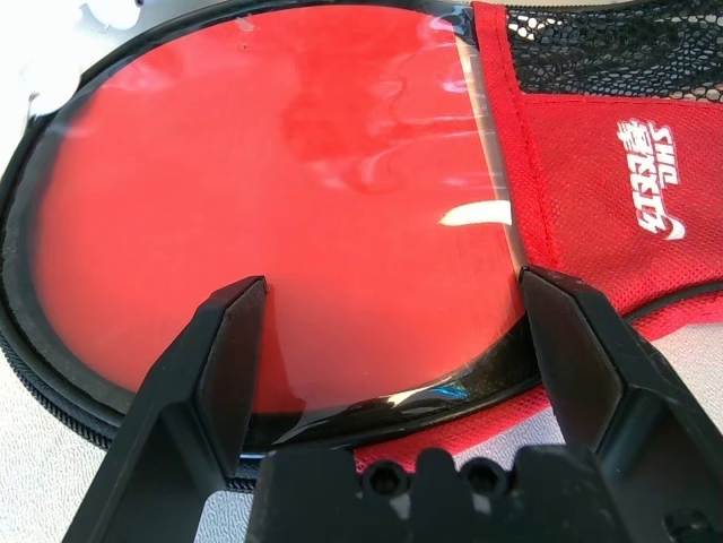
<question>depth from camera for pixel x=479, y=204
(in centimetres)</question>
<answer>12.8 centimetres</answer>
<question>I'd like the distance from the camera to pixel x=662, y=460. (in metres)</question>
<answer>0.067 metres</answer>
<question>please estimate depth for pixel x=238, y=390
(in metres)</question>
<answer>0.093 metres</answer>
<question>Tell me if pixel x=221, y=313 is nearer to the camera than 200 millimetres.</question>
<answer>yes</answer>
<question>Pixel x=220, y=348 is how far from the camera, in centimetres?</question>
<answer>8.6 centimetres</answer>
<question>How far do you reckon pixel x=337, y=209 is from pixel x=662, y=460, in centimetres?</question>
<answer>9.4 centimetres</answer>
